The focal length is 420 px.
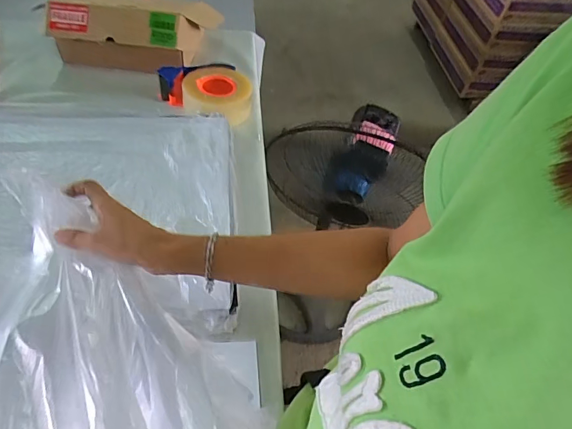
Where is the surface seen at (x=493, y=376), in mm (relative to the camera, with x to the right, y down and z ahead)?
(86, 68, 183)

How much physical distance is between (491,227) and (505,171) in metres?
0.03

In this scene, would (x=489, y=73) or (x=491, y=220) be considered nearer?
(x=491, y=220)

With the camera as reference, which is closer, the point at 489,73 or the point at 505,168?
the point at 505,168

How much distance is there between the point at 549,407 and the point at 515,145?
115 millimetres

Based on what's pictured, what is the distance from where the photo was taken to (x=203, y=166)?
66.8 cm

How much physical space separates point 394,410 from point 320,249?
0.647 feet

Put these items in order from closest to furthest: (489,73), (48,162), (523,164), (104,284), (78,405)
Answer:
1. (523,164)
2. (78,405)
3. (104,284)
4. (48,162)
5. (489,73)

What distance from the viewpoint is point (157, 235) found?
396 mm

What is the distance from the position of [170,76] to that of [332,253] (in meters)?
0.60

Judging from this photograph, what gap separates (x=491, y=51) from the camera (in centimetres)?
225.4

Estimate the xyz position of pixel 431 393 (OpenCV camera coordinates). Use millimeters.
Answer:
(68, 84, 203)

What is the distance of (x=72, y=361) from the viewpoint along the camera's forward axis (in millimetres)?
337

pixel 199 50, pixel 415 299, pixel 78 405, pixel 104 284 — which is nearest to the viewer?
pixel 415 299

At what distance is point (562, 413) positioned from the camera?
0.510 feet

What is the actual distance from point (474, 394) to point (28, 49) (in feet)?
3.67

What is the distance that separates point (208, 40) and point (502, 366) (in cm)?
95.1

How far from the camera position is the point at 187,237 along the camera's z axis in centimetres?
39.7

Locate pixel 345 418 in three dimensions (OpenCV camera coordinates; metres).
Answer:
(0.034, 0.119, 0.250)

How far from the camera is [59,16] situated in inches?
31.72

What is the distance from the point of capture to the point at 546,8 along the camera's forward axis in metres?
2.27

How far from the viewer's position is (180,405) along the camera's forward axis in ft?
1.15
